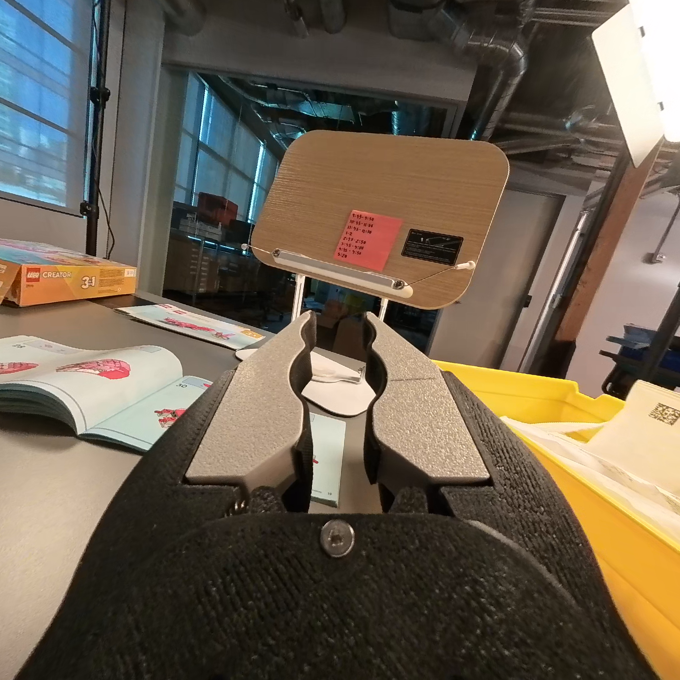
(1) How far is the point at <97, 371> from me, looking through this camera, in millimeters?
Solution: 244mm.
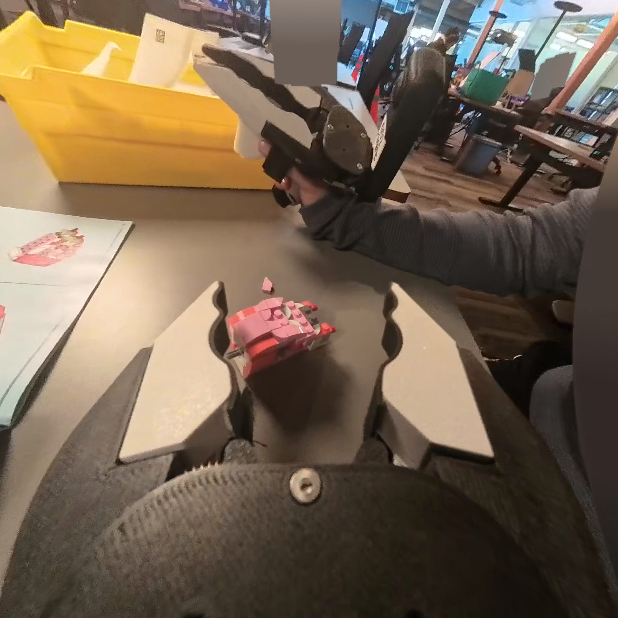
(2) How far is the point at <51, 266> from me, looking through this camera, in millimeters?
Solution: 204mm.
